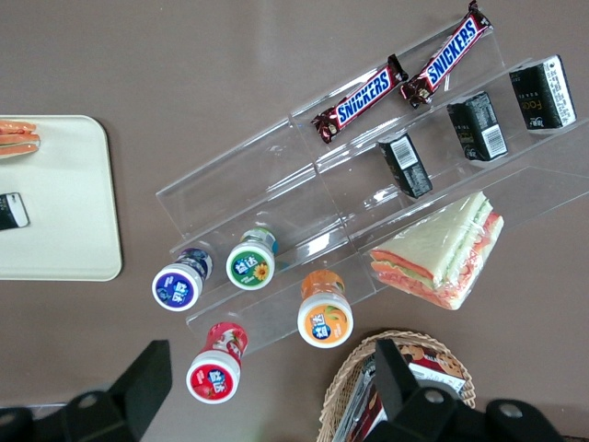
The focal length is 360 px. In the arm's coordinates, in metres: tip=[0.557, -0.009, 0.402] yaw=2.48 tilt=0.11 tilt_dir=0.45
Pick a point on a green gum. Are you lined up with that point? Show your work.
Green gum: at (250, 266)
Spot straight below the gripper: (306, 195)
Error right in the image: about -0.059 m
Error up in the image: about -0.055 m
Image right, in the arm's axes = (cos(yaw), sin(yaw)) = (cos(2.48), sin(2.48)) = (-0.789, 0.614)
Image up, in the arm's axes = (-sin(yaw), cos(yaw)) = (-0.614, -0.789)
Move = error right * image right + error up * image up = -0.059 * (-0.789, 0.614) + (-0.055) * (-0.614, -0.789) = (0.080, 0.007) m
Goal = tip + move = (0.557, -0.009) + (0.080, 0.007) = (0.637, -0.002) m
Length of the move = sqrt(0.080^2 + 0.007^2) = 0.080 m
Lined up (within 0.02 m)? 0.080 >= 0.02, so no
